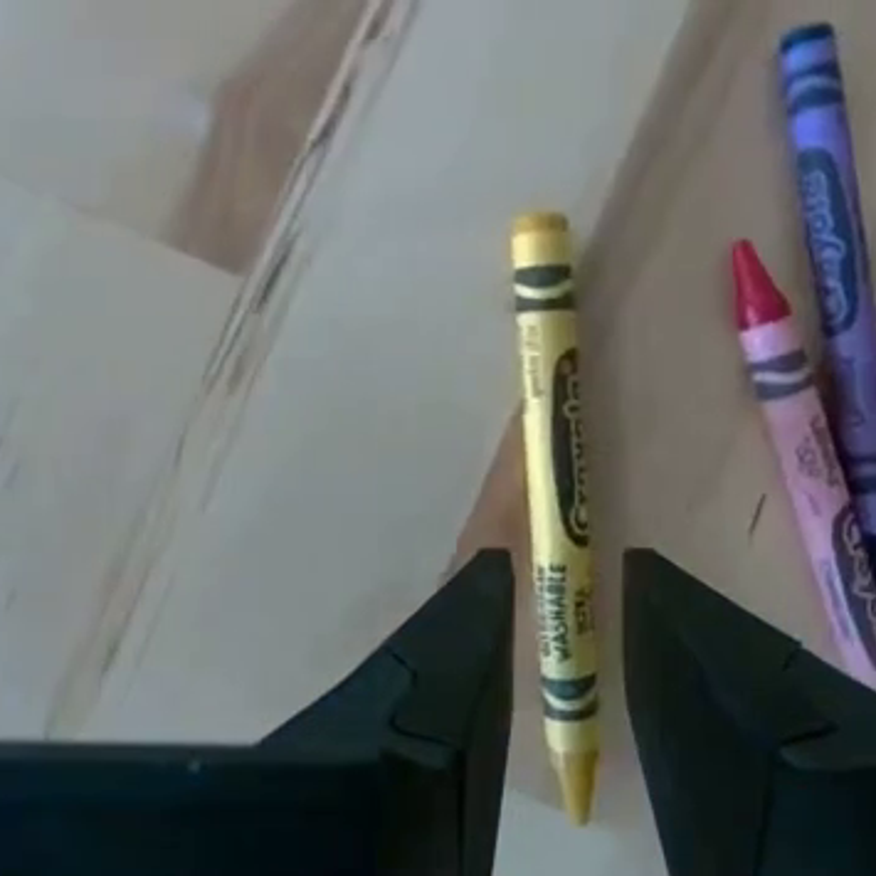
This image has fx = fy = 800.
Tap the red crayon @ column 793, row 430 on its left side, camera view. Does the red crayon @ column 793, row 430 end up farther or closer, relative to the yellow crayon @ column 551, row 470?
farther
In a mirror-image copy of the picture, is the purple crayon @ column 840, row 275 farther left than the yellow crayon @ column 551, row 470?
yes
